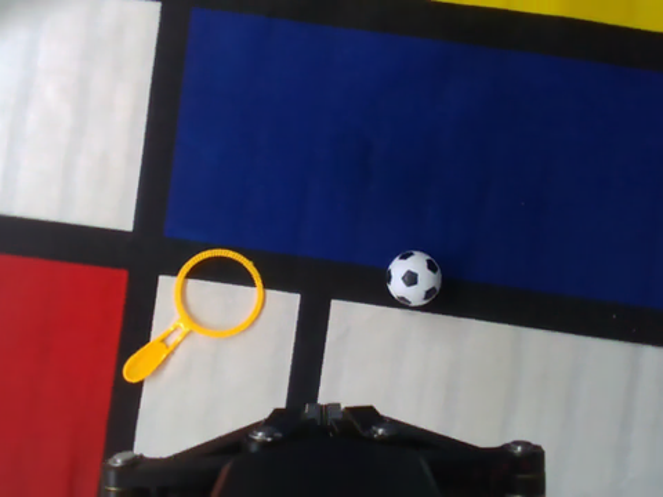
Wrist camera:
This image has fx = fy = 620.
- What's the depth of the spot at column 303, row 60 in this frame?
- around 419 mm
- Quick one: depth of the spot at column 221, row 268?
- around 421 mm
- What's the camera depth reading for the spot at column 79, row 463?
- around 423 mm
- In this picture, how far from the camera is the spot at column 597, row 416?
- around 417 mm
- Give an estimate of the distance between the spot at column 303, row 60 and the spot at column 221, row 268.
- around 151 mm
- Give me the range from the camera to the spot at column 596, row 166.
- around 416 mm
